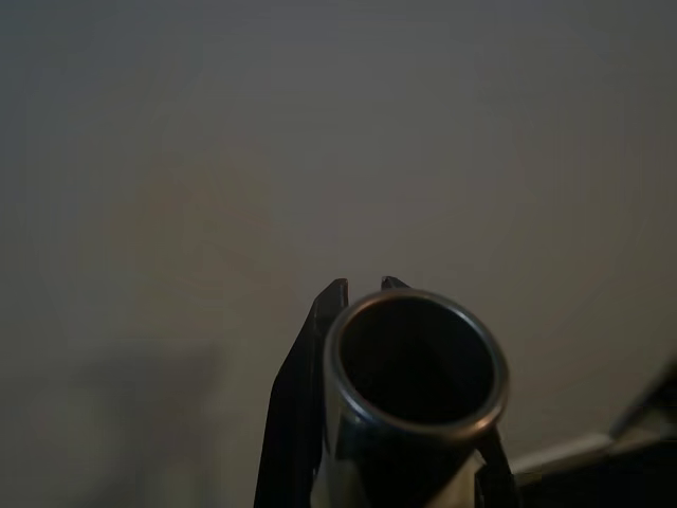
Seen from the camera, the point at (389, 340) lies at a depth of 0.072 metres.
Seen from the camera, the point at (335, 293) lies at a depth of 0.095 metres.
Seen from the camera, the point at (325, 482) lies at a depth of 0.070 metres.
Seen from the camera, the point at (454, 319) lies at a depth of 0.067 metres.
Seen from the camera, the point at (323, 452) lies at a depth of 0.067 metres.
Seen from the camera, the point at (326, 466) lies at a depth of 0.068 metres.
